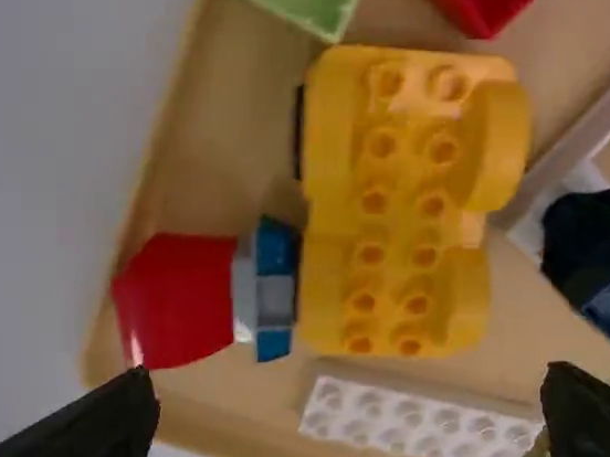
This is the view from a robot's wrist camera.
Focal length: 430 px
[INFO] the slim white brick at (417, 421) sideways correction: right 2.7 cm
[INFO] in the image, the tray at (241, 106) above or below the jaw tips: above
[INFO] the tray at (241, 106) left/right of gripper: left
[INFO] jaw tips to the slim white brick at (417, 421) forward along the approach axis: 5.4 cm
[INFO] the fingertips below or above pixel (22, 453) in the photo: above
